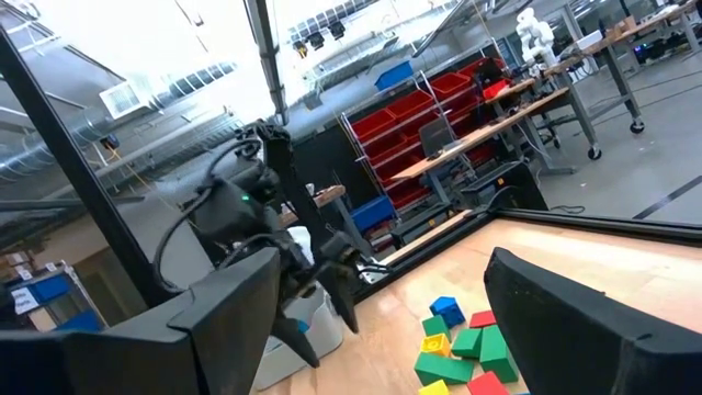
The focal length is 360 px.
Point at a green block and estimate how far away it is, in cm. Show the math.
Pixel: (437, 368)
Edges: (415, 369), (473, 369)
Apparent span = 473 − 415 = 58 px
Actual span ≈ 6.7 cm
Depth = focal length × actual span ÷ apparent span = 360 × 6.7 ÷ 58 = 41.6 cm
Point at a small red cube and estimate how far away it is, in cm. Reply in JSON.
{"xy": [484, 318], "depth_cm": 45.5}
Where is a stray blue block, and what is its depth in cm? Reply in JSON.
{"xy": [444, 307], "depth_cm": 50.5}
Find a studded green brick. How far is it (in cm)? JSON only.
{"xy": [466, 343], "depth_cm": 42.7}
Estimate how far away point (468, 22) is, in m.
5.20
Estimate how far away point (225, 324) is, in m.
0.07
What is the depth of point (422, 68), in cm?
510.5
